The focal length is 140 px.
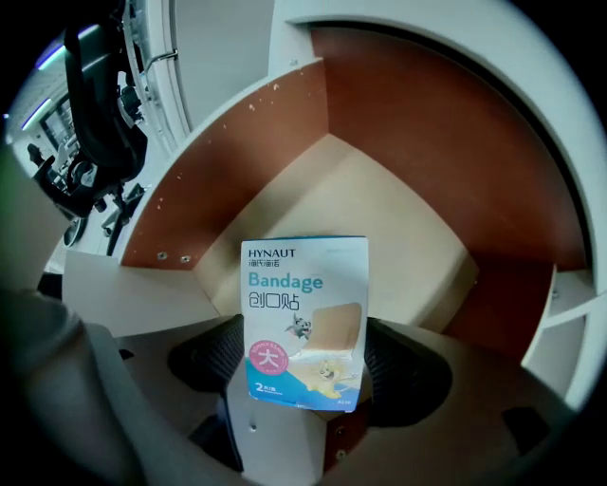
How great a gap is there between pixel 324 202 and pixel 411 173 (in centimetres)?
10.6

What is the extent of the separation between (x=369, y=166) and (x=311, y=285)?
0.163 m

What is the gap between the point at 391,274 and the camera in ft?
0.458

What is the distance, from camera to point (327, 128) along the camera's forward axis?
6.28 inches

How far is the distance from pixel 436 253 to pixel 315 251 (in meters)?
0.159

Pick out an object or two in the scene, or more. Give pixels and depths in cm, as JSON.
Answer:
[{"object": "bandage packet", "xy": [305, 304], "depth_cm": 7.5}]

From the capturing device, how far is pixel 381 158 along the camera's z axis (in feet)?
0.478

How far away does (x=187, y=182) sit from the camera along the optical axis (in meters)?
0.093

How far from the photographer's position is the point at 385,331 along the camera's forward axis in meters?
0.059

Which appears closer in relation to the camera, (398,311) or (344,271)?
(344,271)

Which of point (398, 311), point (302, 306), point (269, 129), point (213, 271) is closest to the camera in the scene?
point (302, 306)

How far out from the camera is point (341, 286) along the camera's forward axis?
0.074 m

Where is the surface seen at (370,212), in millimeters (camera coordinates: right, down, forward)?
(72, -37, 151)

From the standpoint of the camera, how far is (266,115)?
0.321 feet

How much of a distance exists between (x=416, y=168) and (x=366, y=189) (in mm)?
61

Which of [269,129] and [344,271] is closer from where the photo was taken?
[344,271]

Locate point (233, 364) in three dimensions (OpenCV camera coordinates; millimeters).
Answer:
(-41, 68, 63)

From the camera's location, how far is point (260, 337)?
0.074m
